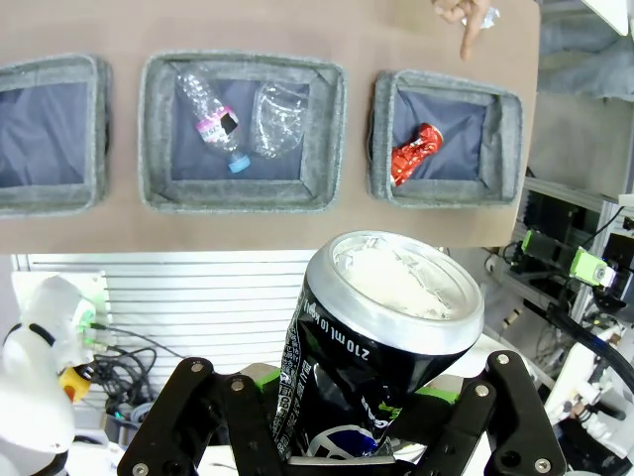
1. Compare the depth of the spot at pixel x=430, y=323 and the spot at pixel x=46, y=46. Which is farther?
The spot at pixel x=46, y=46
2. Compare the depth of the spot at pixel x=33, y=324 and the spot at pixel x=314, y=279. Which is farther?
The spot at pixel x=33, y=324
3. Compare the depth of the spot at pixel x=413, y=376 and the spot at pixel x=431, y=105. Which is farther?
The spot at pixel x=431, y=105
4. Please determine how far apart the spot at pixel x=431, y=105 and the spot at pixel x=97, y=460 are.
~45.1 in
